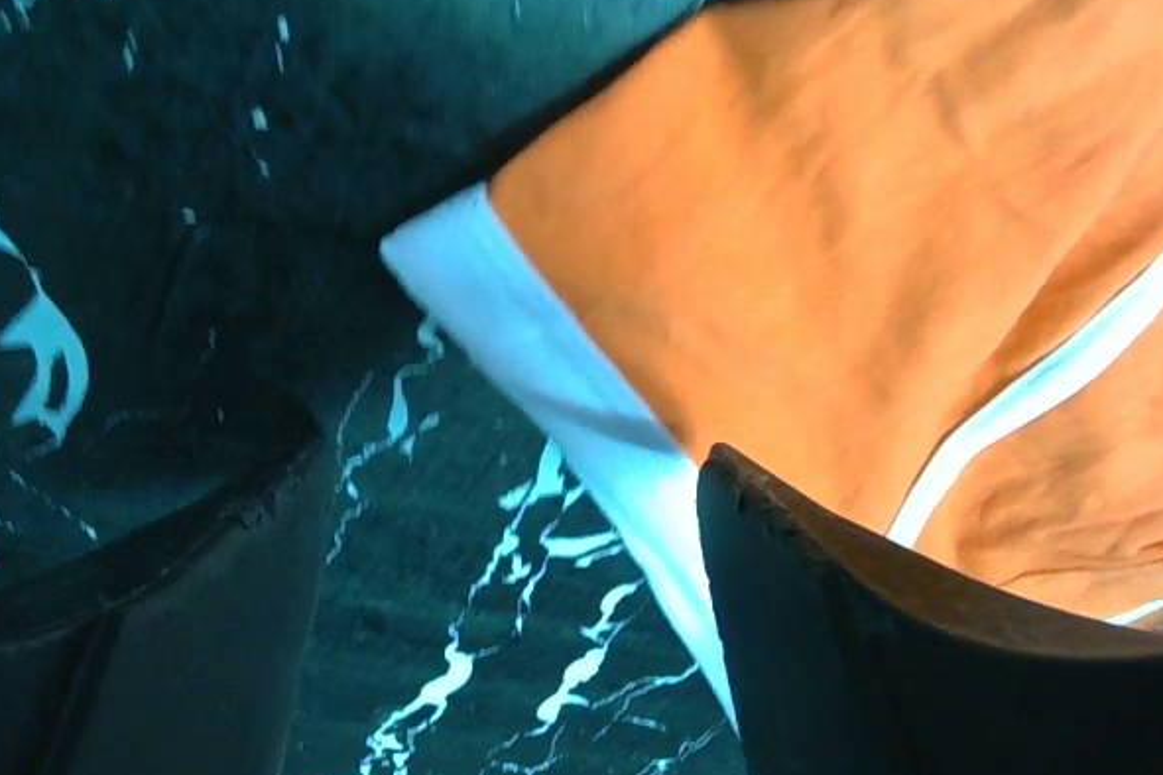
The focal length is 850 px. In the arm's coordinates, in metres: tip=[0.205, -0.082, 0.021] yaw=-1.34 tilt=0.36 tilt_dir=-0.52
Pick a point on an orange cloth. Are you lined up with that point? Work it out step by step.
Orange cloth: at (906, 152)
Where the gripper would land: (499, 426)
Error right in the image ≈ 0.066 m
Error up in the image ≈ 0.049 m
Image right, in the arm's axes = (cos(yaw), sin(yaw)) = (cos(-1.34), sin(-1.34)) = (0.229, -0.973)
Image up, in the arm's axes = (-sin(yaw), cos(yaw)) = (0.973, 0.229)
Move = error right · image right + error up · image up = 0.066 · (0.229, -0.973) + 0.049 · (0.973, 0.229) = (0.063, -0.053) m
Target = tip + move = (0.205, -0.082) + (0.063, -0.053) = (0.268, -0.135) m
Distance to move = √(0.063² + (-0.053)²) = 0.082 m
Lined up (within 0.02 m)? 0.082 ≥ 0.02, so no
